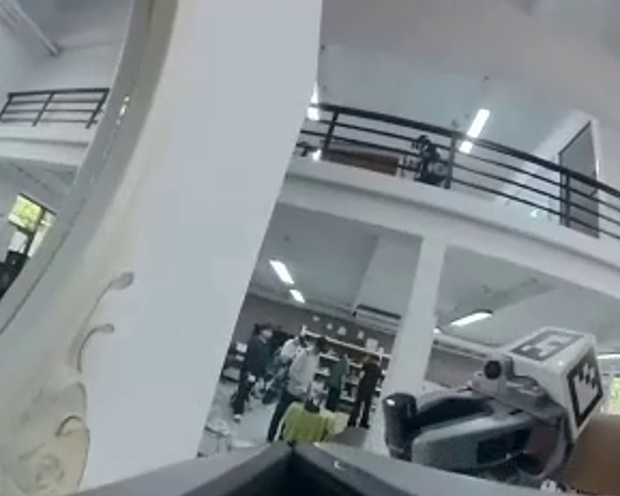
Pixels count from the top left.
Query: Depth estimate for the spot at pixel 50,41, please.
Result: 149.5 in
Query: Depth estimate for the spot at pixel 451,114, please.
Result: 175.6 in
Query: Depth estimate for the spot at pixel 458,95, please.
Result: 167.4 in
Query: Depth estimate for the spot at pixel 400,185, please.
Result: 113.6 in
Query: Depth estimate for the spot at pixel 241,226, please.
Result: 28.4 in
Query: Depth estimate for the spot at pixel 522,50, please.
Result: 139.0 in
